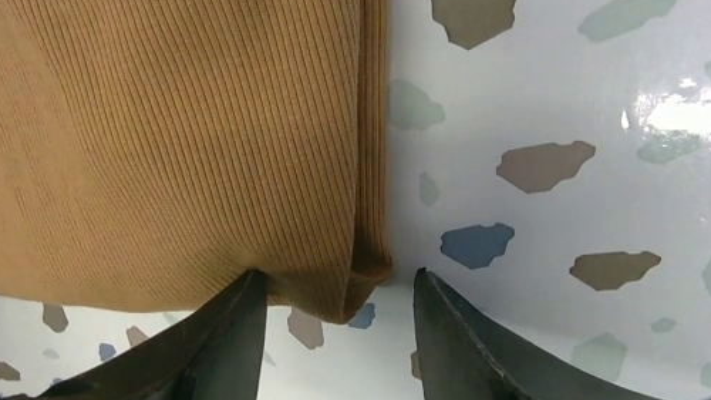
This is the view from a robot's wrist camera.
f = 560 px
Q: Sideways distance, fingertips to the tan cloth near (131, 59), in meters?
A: Left: 0.042 m.
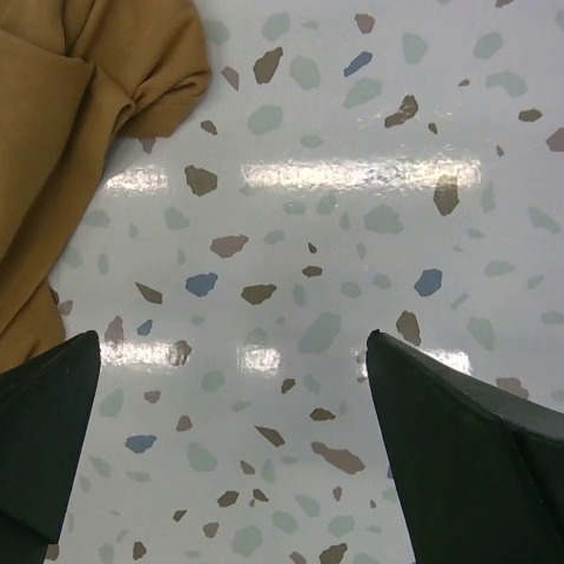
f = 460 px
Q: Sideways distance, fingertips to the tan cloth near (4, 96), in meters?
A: Left: 0.101 m.
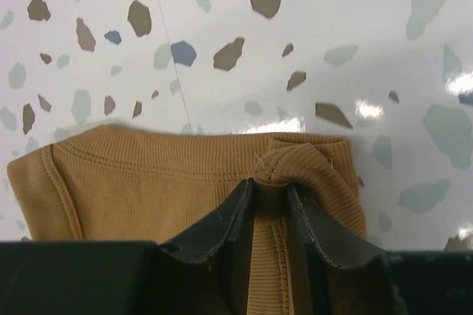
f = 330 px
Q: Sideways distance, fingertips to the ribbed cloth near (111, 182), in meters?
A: Left: 0.090 m.
